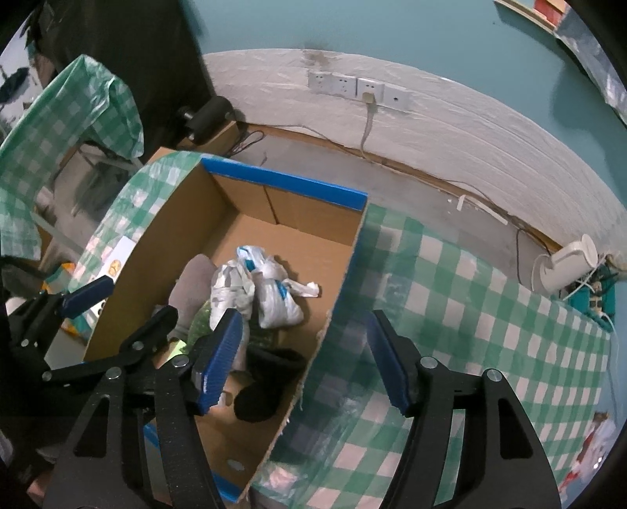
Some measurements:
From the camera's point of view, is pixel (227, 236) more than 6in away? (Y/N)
Y.

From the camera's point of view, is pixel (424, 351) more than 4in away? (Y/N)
Y.

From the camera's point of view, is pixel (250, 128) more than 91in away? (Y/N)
N.

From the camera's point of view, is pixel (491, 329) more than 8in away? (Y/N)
Y.

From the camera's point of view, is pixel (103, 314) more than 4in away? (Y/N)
Y.

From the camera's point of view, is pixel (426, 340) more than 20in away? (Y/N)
N.

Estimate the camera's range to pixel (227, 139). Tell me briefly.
37.0in, roughly.

